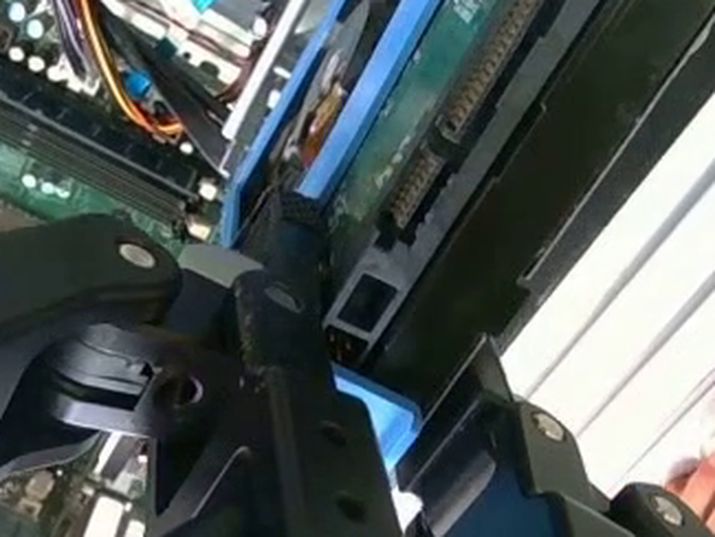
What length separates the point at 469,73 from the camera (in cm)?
12.8

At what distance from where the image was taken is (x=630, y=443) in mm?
501

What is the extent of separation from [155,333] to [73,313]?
1.2 centimetres

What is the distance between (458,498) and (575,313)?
34.9cm

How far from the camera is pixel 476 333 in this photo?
0.14 metres

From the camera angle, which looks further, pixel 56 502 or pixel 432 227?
pixel 56 502

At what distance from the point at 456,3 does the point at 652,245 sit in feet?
1.07

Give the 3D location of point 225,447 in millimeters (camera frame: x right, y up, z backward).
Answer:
(-15, -21, -99)

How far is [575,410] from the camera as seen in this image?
1.609 feet

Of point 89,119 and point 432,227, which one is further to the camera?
point 89,119

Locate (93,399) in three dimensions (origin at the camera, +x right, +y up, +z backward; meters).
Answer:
(-0.032, -0.016, -0.105)

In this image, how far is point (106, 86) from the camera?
341 mm

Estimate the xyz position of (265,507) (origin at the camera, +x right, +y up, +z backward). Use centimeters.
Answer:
(-0.9, -2.3, -8.2)

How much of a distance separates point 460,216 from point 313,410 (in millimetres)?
48

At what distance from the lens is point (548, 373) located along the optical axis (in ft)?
1.57

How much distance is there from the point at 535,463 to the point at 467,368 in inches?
0.91

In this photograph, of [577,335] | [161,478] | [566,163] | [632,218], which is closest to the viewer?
[161,478]

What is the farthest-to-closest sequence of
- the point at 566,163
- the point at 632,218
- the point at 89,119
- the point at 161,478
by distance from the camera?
the point at 632,218 > the point at 89,119 > the point at 566,163 > the point at 161,478

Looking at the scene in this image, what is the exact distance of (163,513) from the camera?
105 mm

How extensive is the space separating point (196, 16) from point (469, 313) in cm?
22.9

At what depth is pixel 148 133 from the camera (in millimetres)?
384

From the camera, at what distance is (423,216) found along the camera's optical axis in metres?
0.13

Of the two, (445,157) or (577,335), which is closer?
(445,157)
